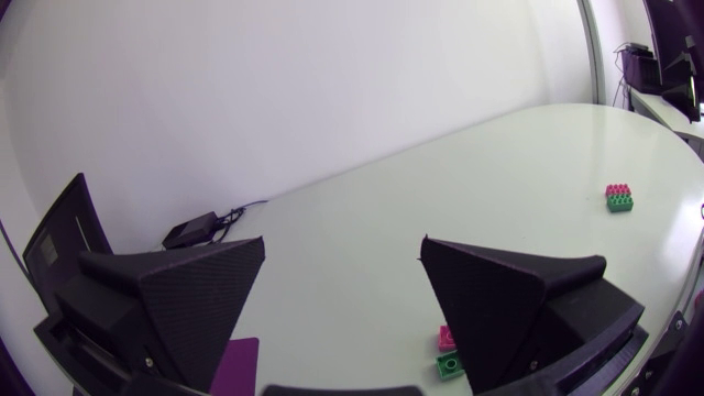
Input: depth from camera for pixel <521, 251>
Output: around 31.9 centimeters
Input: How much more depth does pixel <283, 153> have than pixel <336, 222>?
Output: around 20.0 centimeters
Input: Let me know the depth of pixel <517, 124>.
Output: around 69.3 centimeters
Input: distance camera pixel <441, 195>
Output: around 54.4 centimeters
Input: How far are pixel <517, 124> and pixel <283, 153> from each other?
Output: around 81.6 centimeters
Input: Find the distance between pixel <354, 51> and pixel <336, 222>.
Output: around 50.4 centimeters
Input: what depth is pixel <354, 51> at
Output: around 68.9 centimeters
